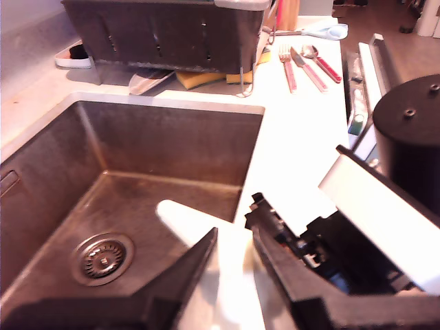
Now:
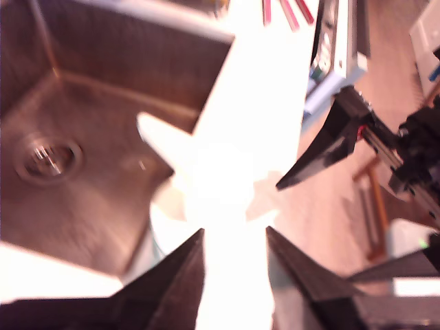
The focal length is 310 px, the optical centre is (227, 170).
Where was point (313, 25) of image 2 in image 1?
[340, 83]
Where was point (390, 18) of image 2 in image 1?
[417, 63]
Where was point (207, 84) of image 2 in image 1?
[246, 158]
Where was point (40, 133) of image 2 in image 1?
[93, 233]
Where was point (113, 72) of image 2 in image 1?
[156, 163]
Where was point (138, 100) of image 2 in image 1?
[182, 185]
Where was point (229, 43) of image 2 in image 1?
[260, 116]
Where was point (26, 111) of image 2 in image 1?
[81, 213]
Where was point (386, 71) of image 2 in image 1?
hidden
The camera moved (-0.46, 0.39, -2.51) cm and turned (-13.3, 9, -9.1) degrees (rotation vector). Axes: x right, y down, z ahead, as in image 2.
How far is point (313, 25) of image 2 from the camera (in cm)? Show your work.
In image 1: (340, 83)
Lens distortion: small
With the camera's turn undone = (340, 83) rotated by (13.3, -9, 9.1) degrees = (313, 22)
Disparity in y = 22 − 25 = -3 px, too small to triangulate
Estimated depth ≈ 61.0 cm
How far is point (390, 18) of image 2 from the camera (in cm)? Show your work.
In image 1: (417, 63)
Lens distortion: small
With the camera's turn undone = (417, 63) rotated by (13.3, -9, 9.1) degrees = (390, 18)
Disparity in x = 390 − 390 = 0 px, too small to triangulate
Estimated depth ≈ 276.4 cm
